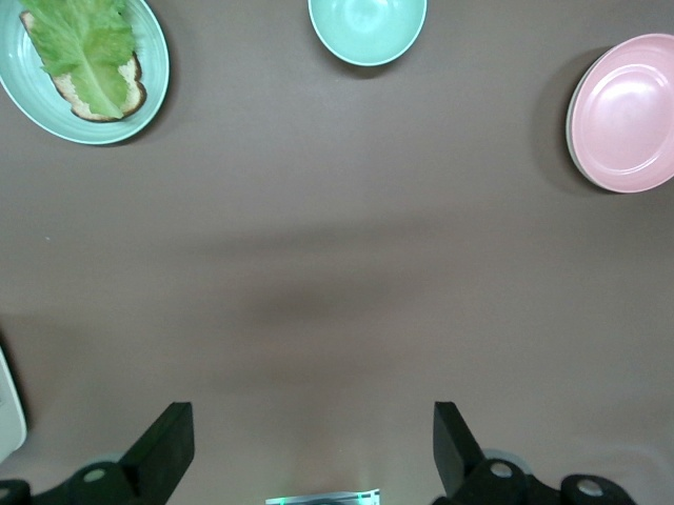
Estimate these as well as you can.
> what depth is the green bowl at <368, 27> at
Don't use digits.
fifty centimetres
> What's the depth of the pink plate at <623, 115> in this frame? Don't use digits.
fifty-five centimetres
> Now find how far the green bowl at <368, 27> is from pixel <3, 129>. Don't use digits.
forty-eight centimetres
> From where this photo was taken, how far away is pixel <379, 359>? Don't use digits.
sixty-three centimetres
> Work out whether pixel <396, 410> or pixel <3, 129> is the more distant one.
pixel <396, 410>
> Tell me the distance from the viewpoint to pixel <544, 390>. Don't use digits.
sixty-seven centimetres
